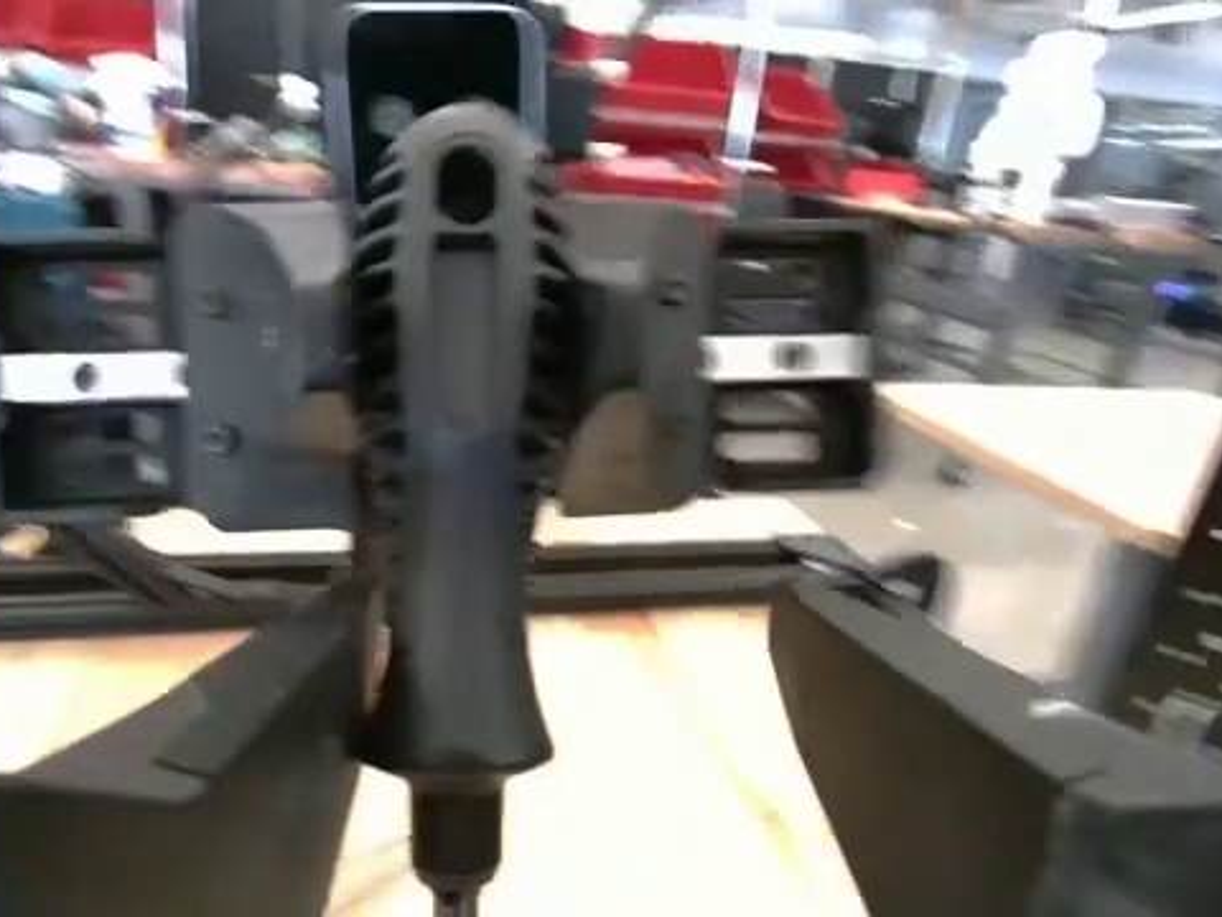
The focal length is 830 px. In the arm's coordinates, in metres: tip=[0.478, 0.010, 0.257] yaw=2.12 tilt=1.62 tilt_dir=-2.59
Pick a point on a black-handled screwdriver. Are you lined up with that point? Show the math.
Black-handled screwdriver: at (451, 485)
Spot straight below the gripper: (576, 603)
Offset right in the image ≈ -0.017 m
Offset up in the image ≈ -0.006 m, ignoring height (the point only appears above the landing spot because of the viewpoint)
Image right, in the arm's axes = (cos(yaw), sin(yaw)) = (cos(2.12), sin(2.12)) = (-0.522, 0.853)
Image up, in the arm's axes = (-sin(yaw), cos(yaw)) = (-0.853, -0.522)
Move = offset right × image right + offset up × image up = -0.017 × (-0.522, 0.853) + (-0.006) × (-0.853, -0.522) = (0.014, -0.011) m
Target = tip + move = (0.478, 0.010) + (0.014, -0.011) = (0.492, -0.001) m
Distance to move = √(0.014² + (-0.011)²) = 0.018 m
Lined up (within 0.02 m)? 0.018 < 0.02, so yes
